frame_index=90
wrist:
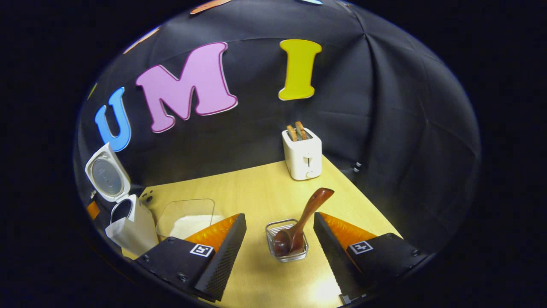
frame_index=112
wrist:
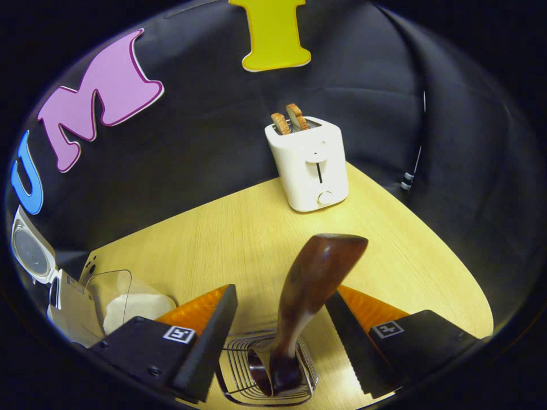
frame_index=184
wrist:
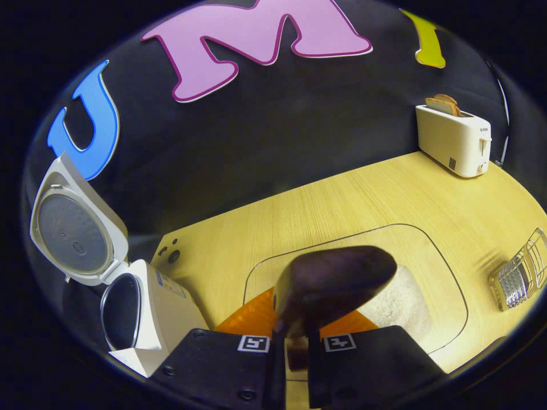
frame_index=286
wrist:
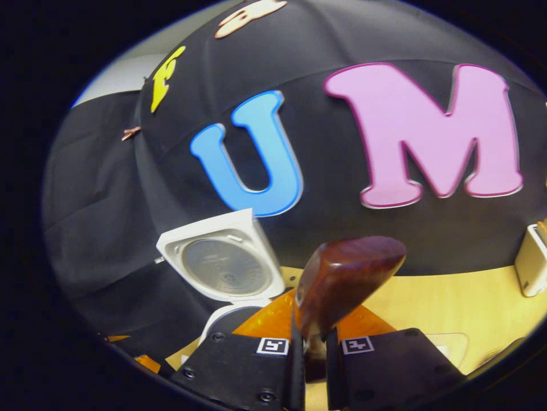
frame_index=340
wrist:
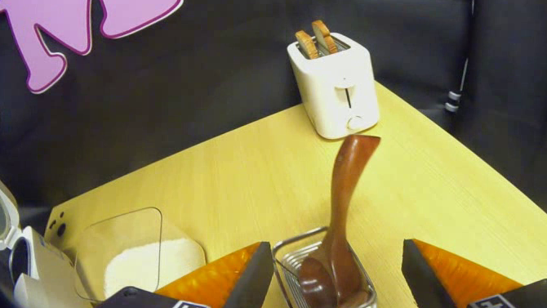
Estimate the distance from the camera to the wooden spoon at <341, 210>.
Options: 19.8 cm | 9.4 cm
19.8 cm

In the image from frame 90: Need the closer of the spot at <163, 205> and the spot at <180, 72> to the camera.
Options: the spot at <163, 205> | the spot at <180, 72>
the spot at <180, 72>

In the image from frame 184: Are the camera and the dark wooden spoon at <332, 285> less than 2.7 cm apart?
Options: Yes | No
No

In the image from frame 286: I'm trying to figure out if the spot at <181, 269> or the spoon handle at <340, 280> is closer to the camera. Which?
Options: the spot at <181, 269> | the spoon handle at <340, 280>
the spoon handle at <340, 280>

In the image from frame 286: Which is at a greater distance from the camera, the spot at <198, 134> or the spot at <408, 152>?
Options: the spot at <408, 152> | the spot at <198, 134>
the spot at <198, 134>

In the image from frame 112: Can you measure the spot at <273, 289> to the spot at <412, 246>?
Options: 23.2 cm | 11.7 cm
23.2 cm

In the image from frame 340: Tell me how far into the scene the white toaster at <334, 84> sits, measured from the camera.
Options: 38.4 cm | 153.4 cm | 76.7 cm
38.4 cm

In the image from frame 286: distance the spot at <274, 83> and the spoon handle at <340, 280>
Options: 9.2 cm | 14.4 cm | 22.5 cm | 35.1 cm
35.1 cm

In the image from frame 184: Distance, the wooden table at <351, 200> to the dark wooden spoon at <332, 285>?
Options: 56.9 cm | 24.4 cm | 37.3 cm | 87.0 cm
37.3 cm

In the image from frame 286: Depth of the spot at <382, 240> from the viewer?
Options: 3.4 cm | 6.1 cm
6.1 cm

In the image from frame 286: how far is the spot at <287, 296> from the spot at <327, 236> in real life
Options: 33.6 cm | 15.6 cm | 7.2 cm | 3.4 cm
33.6 cm

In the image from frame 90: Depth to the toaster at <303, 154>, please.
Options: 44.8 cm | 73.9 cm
44.8 cm

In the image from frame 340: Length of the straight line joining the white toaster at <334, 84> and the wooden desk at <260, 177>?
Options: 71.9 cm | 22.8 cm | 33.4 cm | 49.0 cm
22.8 cm

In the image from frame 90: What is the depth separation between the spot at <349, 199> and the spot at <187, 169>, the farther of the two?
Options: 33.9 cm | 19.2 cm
19.2 cm

